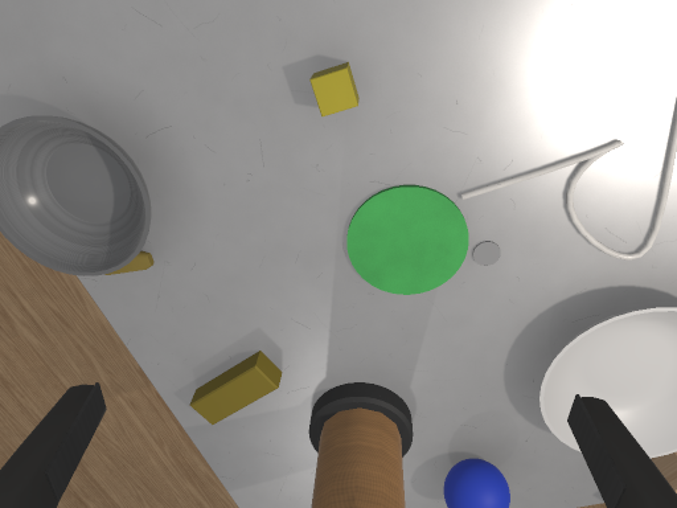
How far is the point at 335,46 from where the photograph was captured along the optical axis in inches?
12.64

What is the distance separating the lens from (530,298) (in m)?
0.40

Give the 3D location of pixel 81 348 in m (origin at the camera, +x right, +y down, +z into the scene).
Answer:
(-0.825, 0.303, 1.686)

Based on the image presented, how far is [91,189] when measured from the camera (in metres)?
0.37

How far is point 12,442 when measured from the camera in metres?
1.92

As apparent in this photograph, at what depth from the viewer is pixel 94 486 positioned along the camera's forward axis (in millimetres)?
2013

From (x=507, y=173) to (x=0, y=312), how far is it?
5.749 ft

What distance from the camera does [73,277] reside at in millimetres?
1555

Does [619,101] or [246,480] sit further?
[246,480]

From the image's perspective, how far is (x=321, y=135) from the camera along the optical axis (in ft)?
1.14

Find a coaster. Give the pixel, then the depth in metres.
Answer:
[407,240], 0.376 metres

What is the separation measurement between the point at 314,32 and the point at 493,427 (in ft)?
1.17

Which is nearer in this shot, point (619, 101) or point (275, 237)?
point (619, 101)

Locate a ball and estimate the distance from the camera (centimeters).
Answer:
(476,486), 44.0 centimeters

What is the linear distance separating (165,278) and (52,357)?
1.56 m

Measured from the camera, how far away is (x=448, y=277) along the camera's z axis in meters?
0.39

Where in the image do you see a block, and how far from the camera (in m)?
[335,89], 0.311 m

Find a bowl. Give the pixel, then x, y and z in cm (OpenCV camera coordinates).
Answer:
(70,196), at (-19.2, -4.1, 37.7)

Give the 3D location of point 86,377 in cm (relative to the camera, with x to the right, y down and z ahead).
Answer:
(-83.7, 41.1, 174.5)

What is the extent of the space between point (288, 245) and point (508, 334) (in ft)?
0.61

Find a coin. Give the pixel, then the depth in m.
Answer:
(487, 253), 0.379 m

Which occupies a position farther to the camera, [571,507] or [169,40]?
[571,507]
